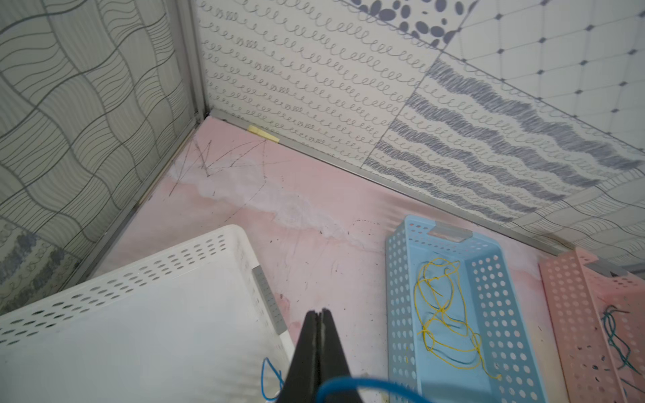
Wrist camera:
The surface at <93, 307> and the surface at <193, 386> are 15 cm apart.
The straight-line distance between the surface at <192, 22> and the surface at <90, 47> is 17 cm.
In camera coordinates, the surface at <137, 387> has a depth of 27 cm.
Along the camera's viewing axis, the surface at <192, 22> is 37 cm out.
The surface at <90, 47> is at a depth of 26 cm.
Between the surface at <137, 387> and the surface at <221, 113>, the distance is 45 cm.
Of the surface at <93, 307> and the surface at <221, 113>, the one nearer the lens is the surface at <93, 307>.
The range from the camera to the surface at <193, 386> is 28 cm.
